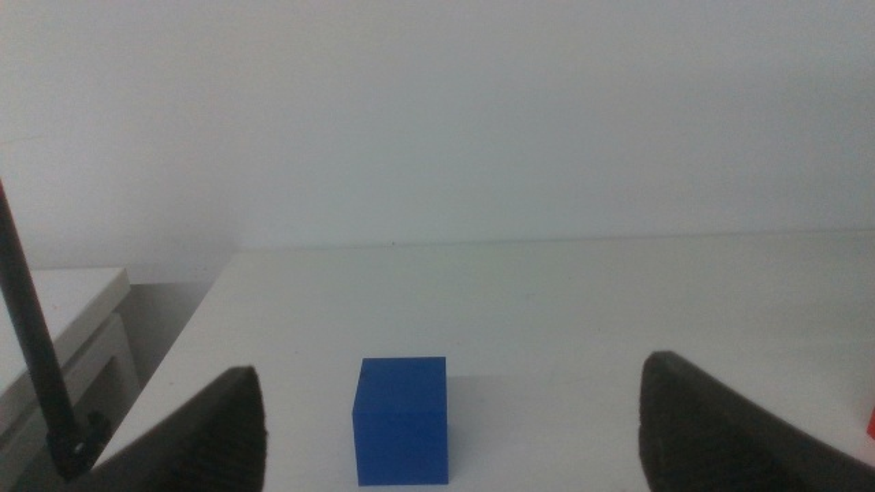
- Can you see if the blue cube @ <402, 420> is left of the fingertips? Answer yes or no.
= Yes.
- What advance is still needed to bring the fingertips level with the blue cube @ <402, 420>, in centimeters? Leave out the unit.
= 16.7
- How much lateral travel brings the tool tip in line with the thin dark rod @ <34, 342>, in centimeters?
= left 26.7
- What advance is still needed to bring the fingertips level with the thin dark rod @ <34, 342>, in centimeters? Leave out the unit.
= 25.8
